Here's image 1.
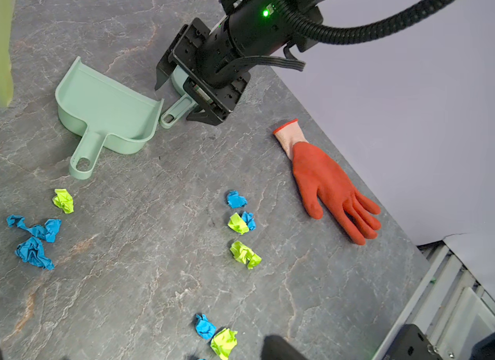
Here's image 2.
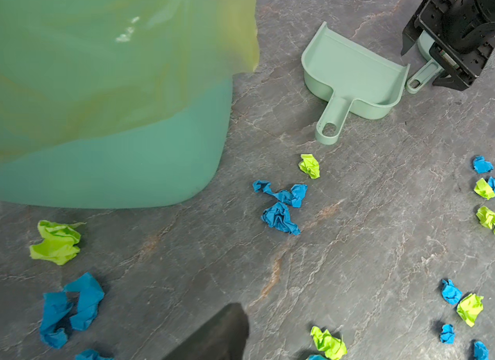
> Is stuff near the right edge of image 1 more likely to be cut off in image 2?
Yes
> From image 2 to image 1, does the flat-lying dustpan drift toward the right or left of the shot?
Left
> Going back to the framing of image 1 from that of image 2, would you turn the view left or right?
Right
